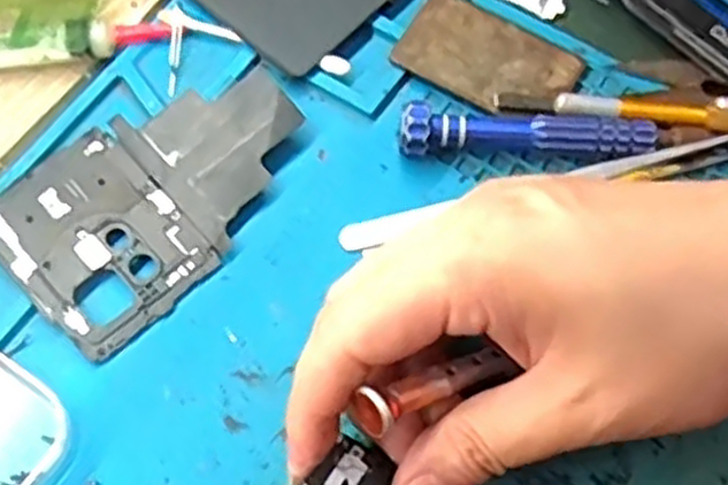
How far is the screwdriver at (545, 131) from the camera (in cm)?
28.1
